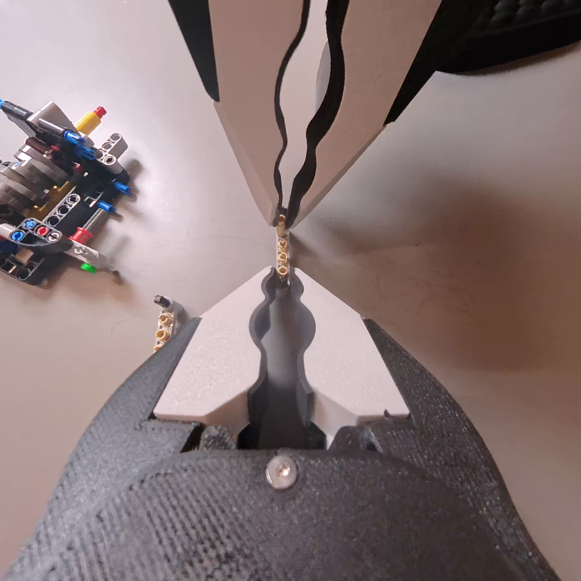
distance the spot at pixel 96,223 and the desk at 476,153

0.255 metres.

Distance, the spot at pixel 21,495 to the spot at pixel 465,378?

0.230 metres.

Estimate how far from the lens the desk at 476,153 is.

0.190 metres.

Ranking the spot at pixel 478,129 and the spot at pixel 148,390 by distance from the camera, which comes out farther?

The spot at pixel 478,129.

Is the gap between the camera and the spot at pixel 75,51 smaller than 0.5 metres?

Yes.

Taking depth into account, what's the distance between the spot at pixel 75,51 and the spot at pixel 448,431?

0.331 metres.

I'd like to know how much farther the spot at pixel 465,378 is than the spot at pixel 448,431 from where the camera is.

0.083 metres.

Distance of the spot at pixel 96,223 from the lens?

0.146 metres.

